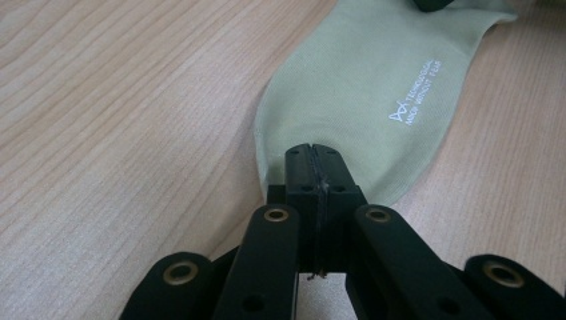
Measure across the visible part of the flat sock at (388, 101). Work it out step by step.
Physical size: about 7.6 cm
Opposite edges: (299, 47), (443, 134)
Size in pixels = sqrt((443 - 299)^2 + (134 - 47)^2) = 168 px
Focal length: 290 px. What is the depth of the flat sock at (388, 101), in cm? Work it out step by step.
Depth = focal length * physical size / size in pixels = 290 * 7.6 / 168 = 13.1 cm
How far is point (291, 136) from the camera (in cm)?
10.5
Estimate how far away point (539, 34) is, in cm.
17.2
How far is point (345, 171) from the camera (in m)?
0.086
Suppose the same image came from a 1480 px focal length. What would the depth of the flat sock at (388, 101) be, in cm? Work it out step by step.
Depth = focal length * physical size / size in pixels = 1480 * 7.6 / 168 = 67.0 cm
